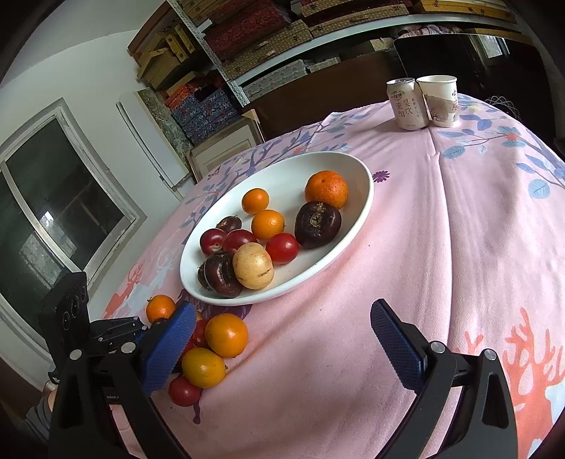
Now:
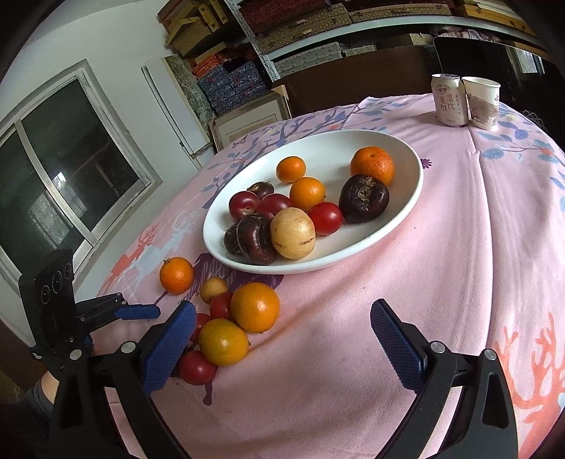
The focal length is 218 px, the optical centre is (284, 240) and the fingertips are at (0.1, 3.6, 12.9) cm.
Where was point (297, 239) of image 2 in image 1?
[254, 272]
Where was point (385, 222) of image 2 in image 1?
[335, 245]
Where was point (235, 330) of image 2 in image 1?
[212, 356]
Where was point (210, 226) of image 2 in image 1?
[186, 263]
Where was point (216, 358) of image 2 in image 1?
[198, 381]
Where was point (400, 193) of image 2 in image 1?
[352, 213]
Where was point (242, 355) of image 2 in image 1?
[221, 377]
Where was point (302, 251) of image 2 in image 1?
[261, 282]
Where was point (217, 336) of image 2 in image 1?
[196, 362]
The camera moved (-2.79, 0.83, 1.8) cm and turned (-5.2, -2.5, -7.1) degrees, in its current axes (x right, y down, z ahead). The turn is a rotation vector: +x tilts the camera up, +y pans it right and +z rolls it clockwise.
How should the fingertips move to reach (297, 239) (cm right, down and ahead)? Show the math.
Same point in image 1: (254, 272)
Lens distortion: small
Corrected for the turn = (254, 272) rotated by (5.2, 2.5, 7.1) degrees = (261, 249)
Disparity in x = 261 - 297 = -36 px
Pixels from centre = 261 - 284 = -23 px
Depth = (focal length · move right - pixels from centre · move ahead) / disparity = (218 · (-2.79) - (-23) · 1.8) / (-36) = (-608.22 - (-41.4)) / (-36) = -566.82 / (-36) = 15.7 cm
Right of the camera = (x - centre x) · depth / focal length = (297 - 284) · 15.7 / 218 = 0.9 cm
Down from the camera = (y - centre y) · depth / focal length = (239 - 240) · 15.7 / 218 = -0.1 cm
Offset = (right, down, depth) - fingertips = (0.9, -0.1, 15.7) - (0.1, 3.6, 12.9) = (0.8, -3.7, 2.8) cm
Between the fingers? no
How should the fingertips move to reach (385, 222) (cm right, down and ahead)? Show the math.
Same point in image 1: (335, 245)
Lens distortion: too large to triangulate
Estimated depth ≈ 16.4 cm
Right of the camera ≈ 8.3 cm
Down from the camera ≈ -1.5 cm
Offset = (right, down, depth) - fingertips = (8.3, -1.5, 16.4) - (0.1, 3.6, 12.9) = (8.2, -5.1, 3.5) cm
Between the fingers? no
